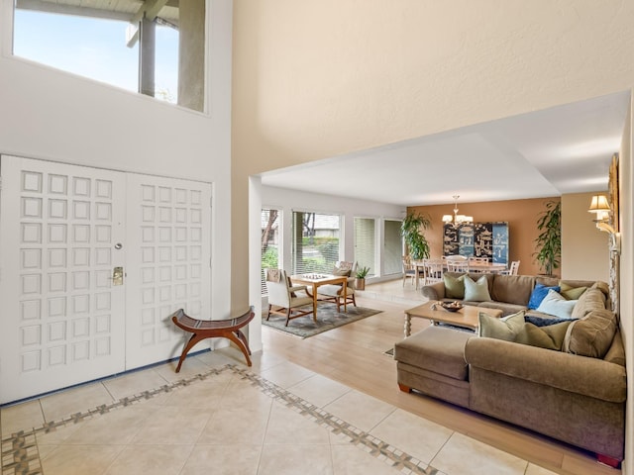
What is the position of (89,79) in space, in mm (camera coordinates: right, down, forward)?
(-2101, -1460, 2943)

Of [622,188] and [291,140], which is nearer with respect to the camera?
[622,188]

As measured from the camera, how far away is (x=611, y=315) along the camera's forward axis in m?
2.62

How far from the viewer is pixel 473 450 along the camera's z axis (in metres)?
2.10

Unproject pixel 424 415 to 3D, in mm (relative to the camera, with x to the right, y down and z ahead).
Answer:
(854, 1412, 2529)

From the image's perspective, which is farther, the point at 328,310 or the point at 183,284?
the point at 328,310

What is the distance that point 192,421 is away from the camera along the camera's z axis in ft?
7.89

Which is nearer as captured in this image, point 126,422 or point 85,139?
point 126,422

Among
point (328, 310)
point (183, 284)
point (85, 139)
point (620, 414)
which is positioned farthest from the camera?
point (328, 310)

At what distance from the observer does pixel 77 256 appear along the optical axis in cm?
289

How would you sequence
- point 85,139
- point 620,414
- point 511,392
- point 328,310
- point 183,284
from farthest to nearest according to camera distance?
1. point 328,310
2. point 183,284
3. point 85,139
4. point 511,392
5. point 620,414

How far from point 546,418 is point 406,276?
320 inches

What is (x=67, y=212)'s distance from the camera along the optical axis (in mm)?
2844

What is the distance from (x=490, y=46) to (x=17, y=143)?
3.62 meters

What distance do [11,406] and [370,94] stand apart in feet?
12.7

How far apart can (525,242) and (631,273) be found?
26.1 feet

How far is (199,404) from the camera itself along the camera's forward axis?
2.64m

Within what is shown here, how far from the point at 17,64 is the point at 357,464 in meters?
3.94

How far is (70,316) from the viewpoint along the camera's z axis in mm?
2852

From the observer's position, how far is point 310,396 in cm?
279

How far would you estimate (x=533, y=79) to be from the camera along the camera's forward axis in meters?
1.88

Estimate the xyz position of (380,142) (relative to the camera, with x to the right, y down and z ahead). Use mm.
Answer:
(516, -765, 2574)

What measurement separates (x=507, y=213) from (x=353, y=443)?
8.58 m
